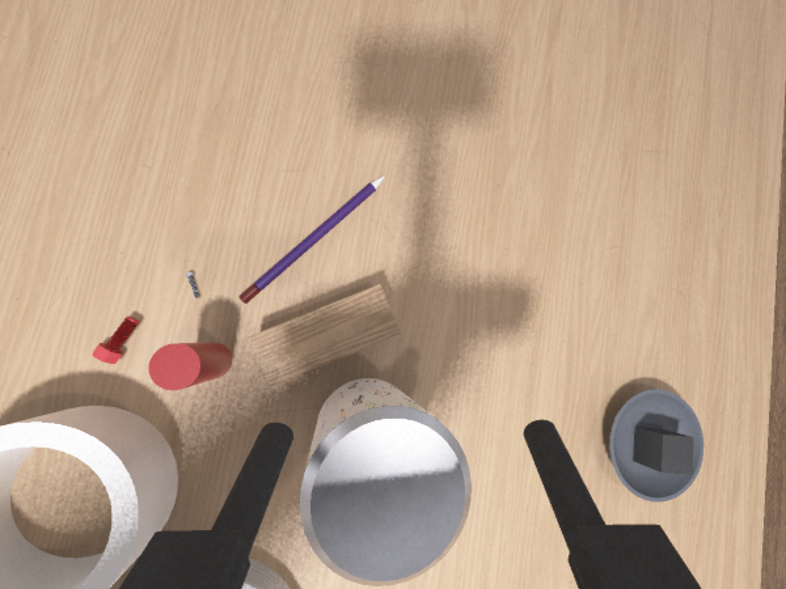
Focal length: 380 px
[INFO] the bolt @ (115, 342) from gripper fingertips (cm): 20
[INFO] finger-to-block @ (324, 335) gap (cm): 11
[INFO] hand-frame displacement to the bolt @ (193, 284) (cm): left 14, up 1, forward 12
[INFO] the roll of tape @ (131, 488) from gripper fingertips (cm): 15
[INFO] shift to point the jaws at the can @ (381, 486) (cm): left 1, down 2
